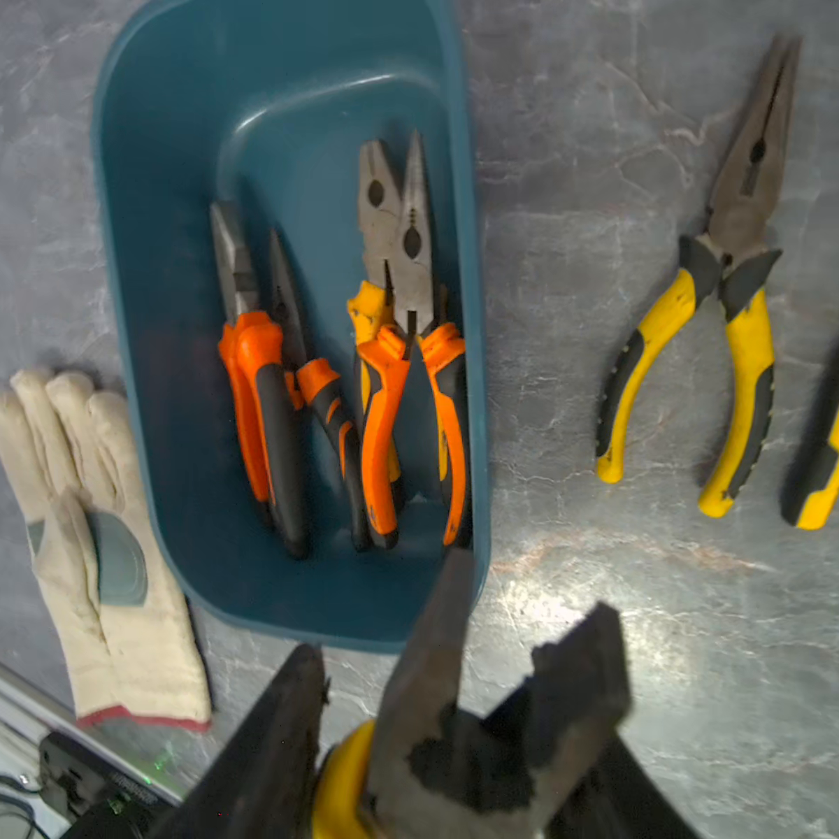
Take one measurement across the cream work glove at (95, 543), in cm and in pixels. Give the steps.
Physical size ≈ 24.6 cm
Opposite edges: (40, 372), (154, 723)
Size in the image = √((154 - 40)² + (723 - 372)²) = 369 px
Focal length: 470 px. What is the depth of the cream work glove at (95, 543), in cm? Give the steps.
Depth = focal length × physical size / size in the image = 470 × 24.6 / 369 = 31.3 cm
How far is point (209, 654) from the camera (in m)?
0.33
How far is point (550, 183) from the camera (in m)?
0.20
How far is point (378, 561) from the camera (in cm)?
24.6
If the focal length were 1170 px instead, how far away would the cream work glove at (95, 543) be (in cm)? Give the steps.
Depth = focal length × physical size / size in the image = 1170 × 24.6 / 369 = 78.0 cm
